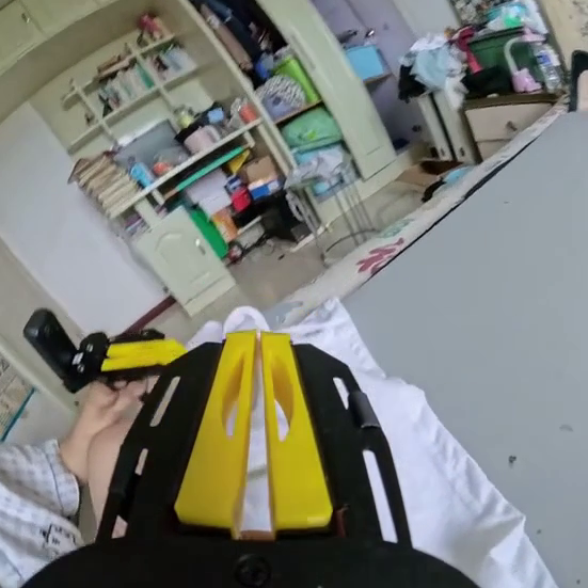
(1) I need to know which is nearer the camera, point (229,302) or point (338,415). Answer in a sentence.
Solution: Point (338,415) is nearer.
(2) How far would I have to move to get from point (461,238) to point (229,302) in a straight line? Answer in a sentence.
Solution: My estimate is 182.0 cm.
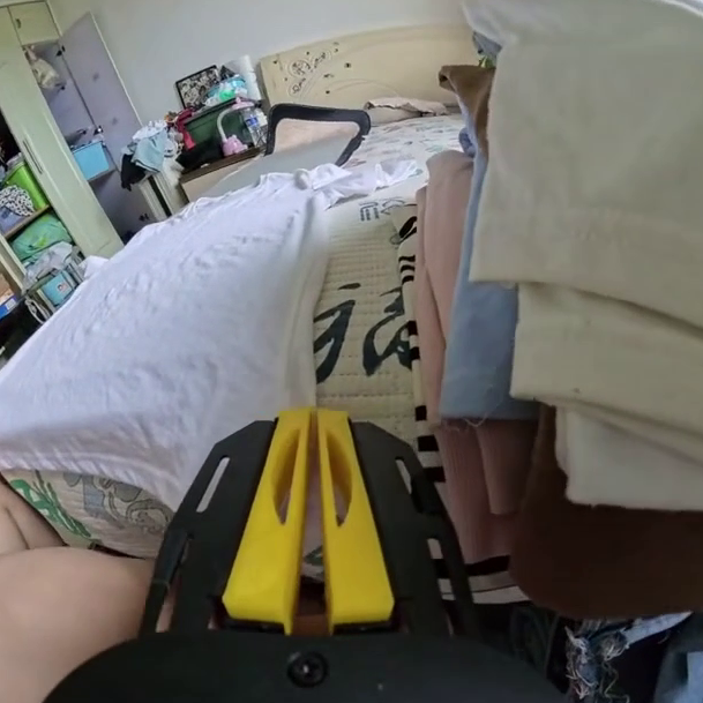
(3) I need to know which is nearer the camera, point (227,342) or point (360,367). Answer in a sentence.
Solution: Point (360,367) is nearer.
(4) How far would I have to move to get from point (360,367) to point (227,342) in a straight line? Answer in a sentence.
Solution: My estimate is 12.0 cm.
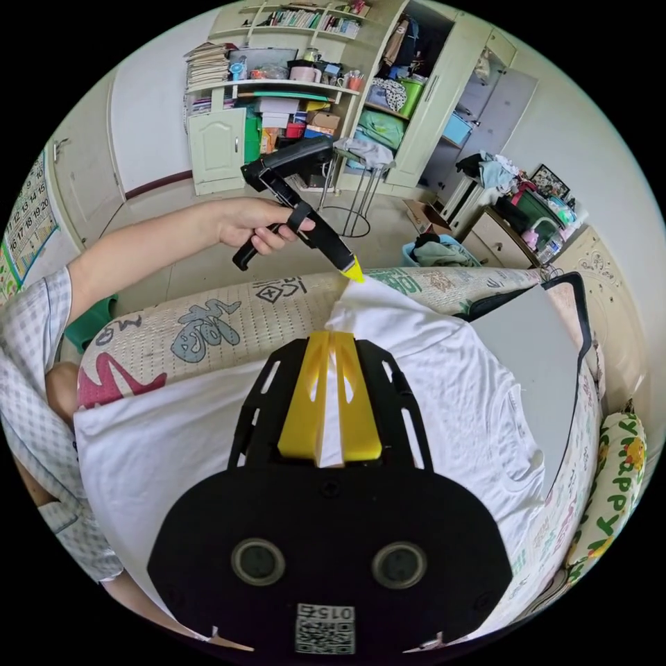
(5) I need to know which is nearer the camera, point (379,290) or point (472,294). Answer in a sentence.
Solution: Point (379,290) is nearer.
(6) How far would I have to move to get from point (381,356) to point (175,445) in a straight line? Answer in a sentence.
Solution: My estimate is 20.7 cm.
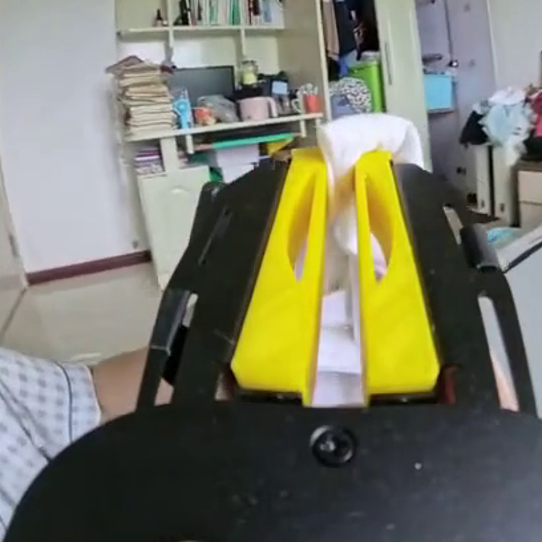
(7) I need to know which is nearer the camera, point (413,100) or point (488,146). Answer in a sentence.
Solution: Point (488,146) is nearer.
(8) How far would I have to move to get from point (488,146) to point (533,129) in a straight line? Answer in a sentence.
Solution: My estimate is 33.6 cm.
